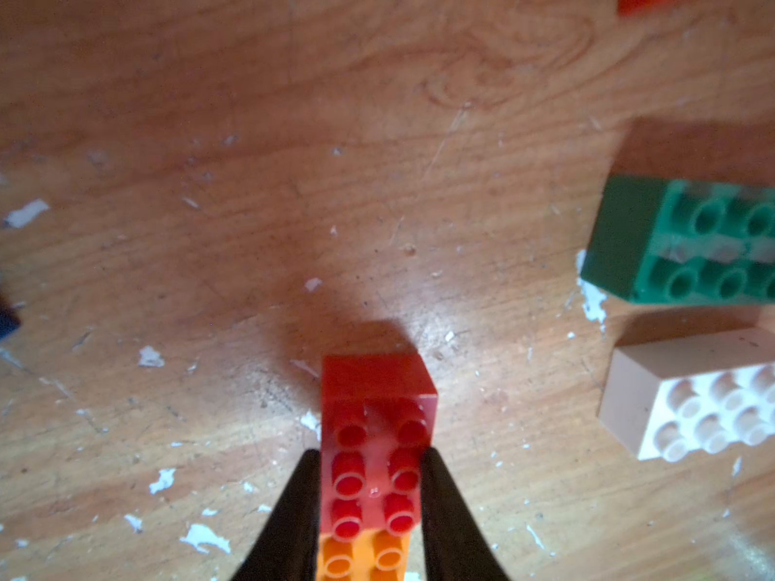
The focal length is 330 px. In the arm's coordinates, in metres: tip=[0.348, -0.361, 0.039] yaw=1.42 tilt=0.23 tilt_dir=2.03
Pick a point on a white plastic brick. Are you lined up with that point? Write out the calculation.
White plastic brick: pixel (705, 392)
Where the gripper would land: (370, 466)
Error right in the picture: about 0.112 m
Error up in the picture: about 0.011 m
Picture right, in the arm's axes = (cos(yaw), sin(yaw)) = (cos(1.42), sin(1.42)) = (0.150, 0.989)
Picture up, in the arm's axes = (-sin(yaw), cos(yaw)) = (-0.989, 0.150)
Move = error right * picture right + error up * picture up = 0.112 * (0.150, 0.989) + 0.011 * (-0.989, 0.150) = (0.006, 0.112) m
Target = tip + move = (0.348, -0.361) + (0.006, 0.112) = (0.354, -0.249) m
Distance to move = sqrt(0.006^2 + 0.112^2) = 0.112 m
Lined up (within 0.02 m)? 0.112 >= 0.02, so no
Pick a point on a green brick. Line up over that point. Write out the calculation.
Green brick: pixel (689, 243)
Where the gripper would land: (370, 466)
Error right in the picture: about 0.085 m
Error up in the picture: about 0.059 m
Picture right, in the arm's axes = (cos(yaw), sin(yaw)) = (cos(1.42), sin(1.42)) = (0.150, 0.989)
Picture up, in the arm's axes = (-sin(yaw), cos(yaw)) = (-0.989, 0.150)
Move = error right * picture right + error up * picture up = 0.085 * (0.150, 0.989) + 0.059 * (-0.989, 0.150) = (-0.046, 0.093) m
Target = tip + move = (0.348, -0.361) + (-0.046, 0.093) = (0.302, -0.268) m
Distance to move = sqrt((-0.046)^2 + 0.093^2) = 0.104 m
Lined up to begin with (within 0.02 m)? 0.104 >= 0.02, so no
